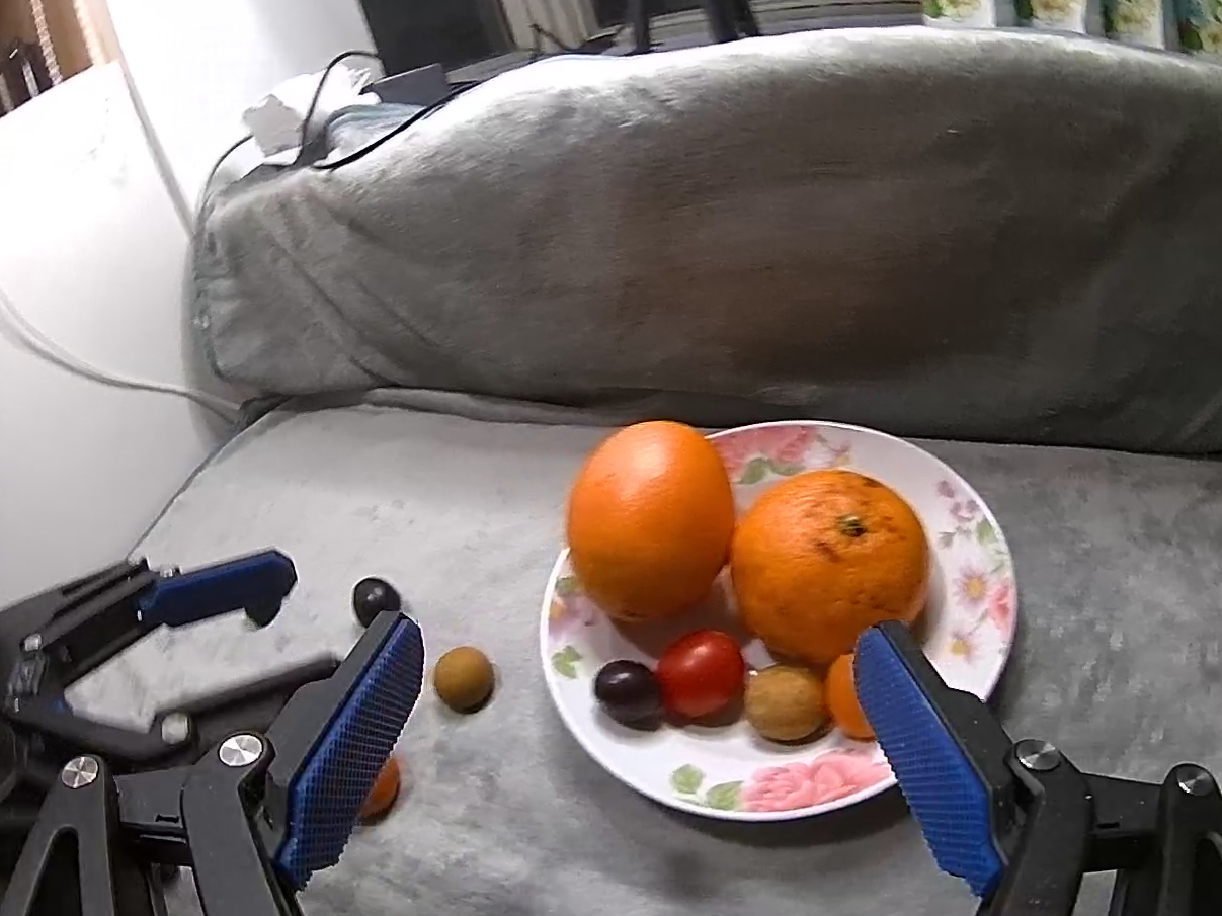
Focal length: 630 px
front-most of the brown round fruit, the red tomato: The red tomato
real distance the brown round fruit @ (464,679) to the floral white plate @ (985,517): 9 inches
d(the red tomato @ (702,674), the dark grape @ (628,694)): 1 inch
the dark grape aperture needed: 1 inch
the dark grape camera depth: 8 inches
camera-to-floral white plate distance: 9 inches
